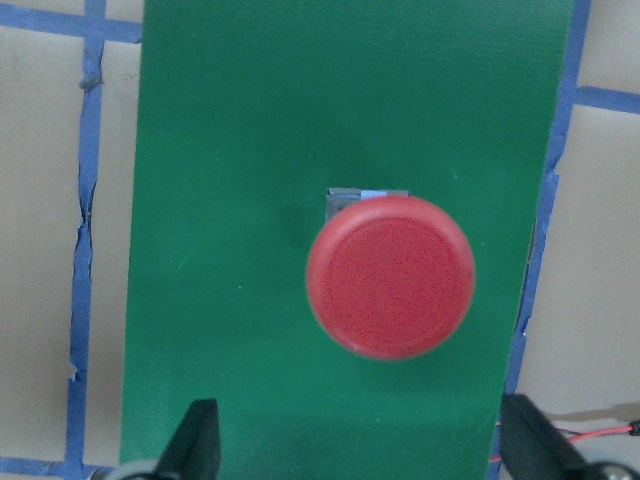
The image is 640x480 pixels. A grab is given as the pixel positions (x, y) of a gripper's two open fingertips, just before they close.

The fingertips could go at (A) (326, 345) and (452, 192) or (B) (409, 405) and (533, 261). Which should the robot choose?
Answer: A

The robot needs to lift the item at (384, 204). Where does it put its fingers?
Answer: [[298, 329], [453, 187]]

